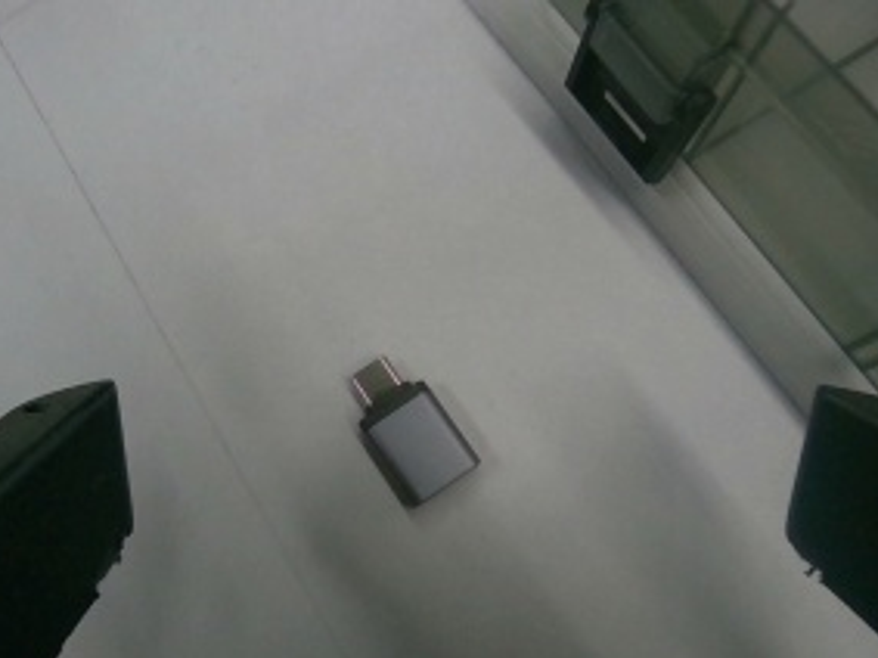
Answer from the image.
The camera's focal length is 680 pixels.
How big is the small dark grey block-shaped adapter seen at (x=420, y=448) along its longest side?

0.027m

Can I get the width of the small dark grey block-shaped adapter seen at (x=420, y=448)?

0.014m

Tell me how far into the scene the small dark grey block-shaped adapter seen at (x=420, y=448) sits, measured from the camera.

0.119m

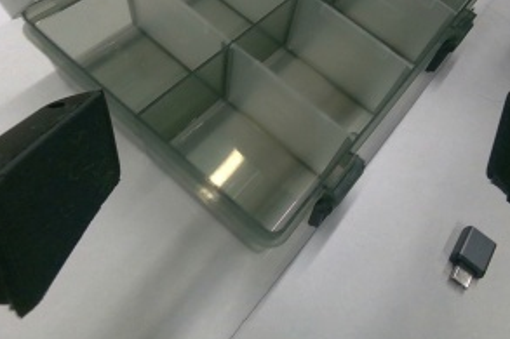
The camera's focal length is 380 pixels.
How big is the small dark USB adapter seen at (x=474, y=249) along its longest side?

0.024m

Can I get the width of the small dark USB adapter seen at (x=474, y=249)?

0.016m

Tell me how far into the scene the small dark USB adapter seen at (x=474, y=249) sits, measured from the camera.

0.167m

